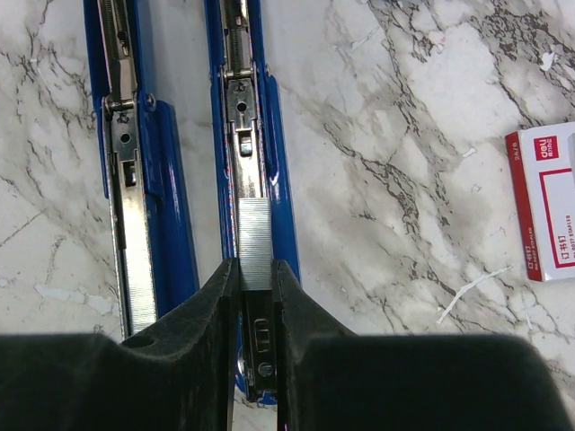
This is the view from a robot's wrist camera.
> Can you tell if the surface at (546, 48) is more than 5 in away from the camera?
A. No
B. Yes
B.
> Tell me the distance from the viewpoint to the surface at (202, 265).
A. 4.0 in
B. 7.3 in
B.
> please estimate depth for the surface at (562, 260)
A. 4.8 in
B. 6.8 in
B.
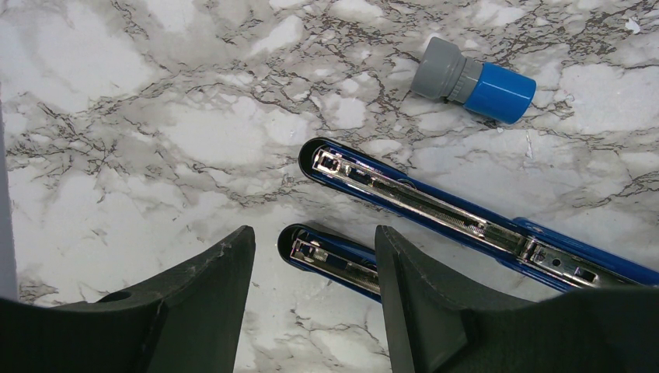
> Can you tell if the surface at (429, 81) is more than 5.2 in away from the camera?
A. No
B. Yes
B.
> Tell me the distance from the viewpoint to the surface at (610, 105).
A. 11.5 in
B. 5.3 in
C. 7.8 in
C.
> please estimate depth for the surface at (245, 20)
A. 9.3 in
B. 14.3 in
A.
